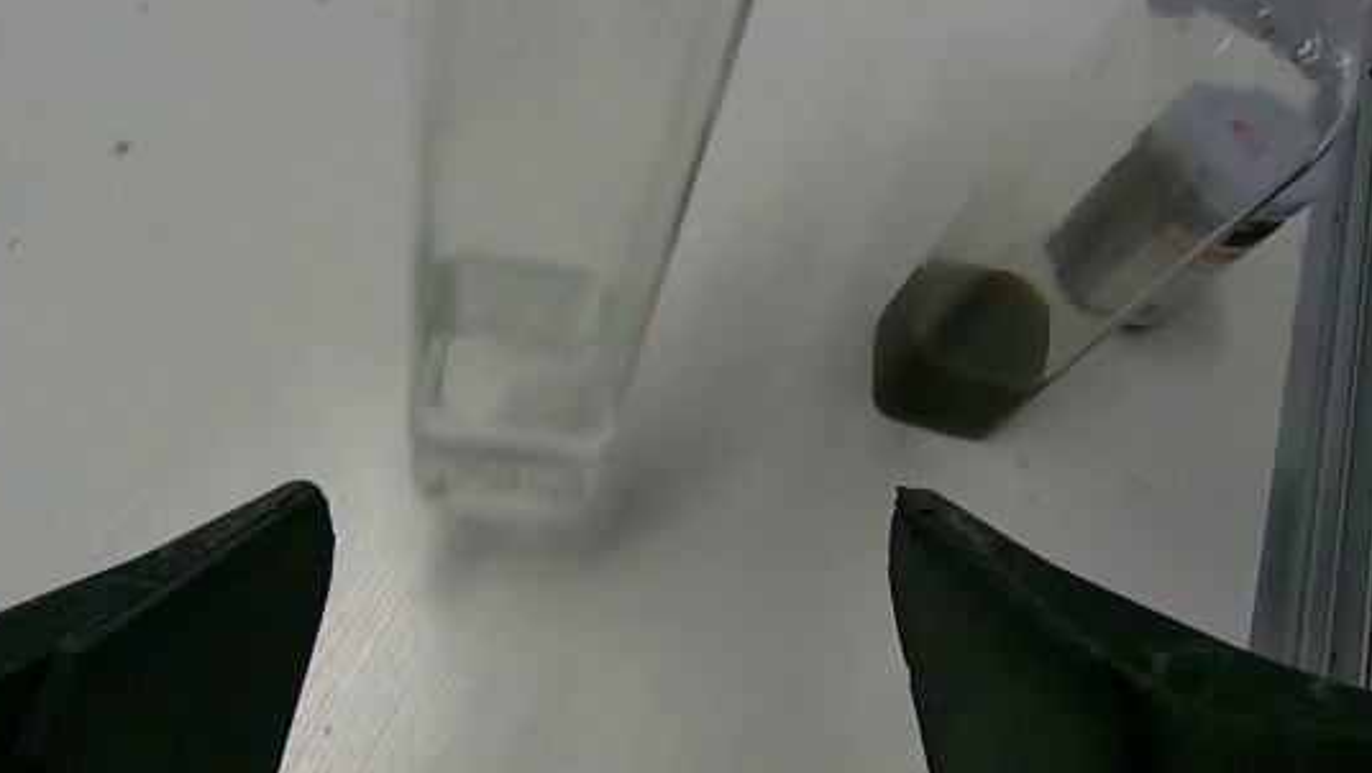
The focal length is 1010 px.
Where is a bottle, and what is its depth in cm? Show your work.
Position in the image: (1219, 80)
Opposite edges: (1104, 33), (1290, 178)
Size in the image = √((1290 − 1104)² + (178 − 33)²) = 236 px
Real size ≈ 6.3 cm
Depth = focal length × real size / size in the image = 1010 × 6.3 / 236 = 27.0 cm
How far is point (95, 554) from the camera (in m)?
0.32
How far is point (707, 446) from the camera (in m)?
0.38
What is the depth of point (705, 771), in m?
0.33
